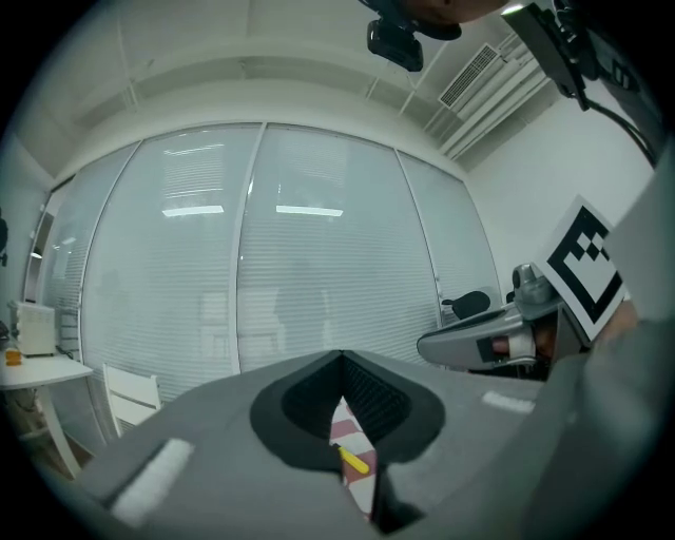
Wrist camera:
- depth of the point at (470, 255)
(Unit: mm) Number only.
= 1067
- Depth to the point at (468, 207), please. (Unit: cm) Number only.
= 129.9
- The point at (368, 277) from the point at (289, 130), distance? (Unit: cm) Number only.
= 112.7
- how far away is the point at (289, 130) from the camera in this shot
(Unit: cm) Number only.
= 86.8
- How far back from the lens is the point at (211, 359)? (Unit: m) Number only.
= 0.453
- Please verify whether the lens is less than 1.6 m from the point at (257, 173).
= Yes
